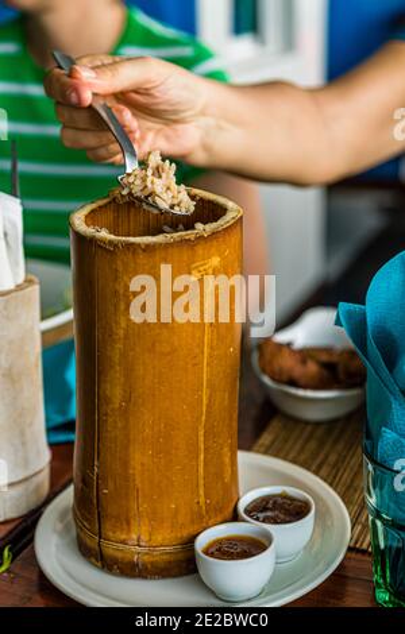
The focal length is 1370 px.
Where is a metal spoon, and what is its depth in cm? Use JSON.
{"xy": [119, 136], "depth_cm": 113.8}
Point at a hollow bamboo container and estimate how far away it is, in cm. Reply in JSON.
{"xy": [151, 387], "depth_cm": 96.8}
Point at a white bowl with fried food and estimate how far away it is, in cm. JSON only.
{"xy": [311, 368], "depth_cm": 126.1}
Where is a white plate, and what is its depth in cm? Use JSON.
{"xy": [192, 587], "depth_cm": 100.0}
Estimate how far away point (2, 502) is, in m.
1.091
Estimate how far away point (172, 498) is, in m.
0.997
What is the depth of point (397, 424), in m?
0.959
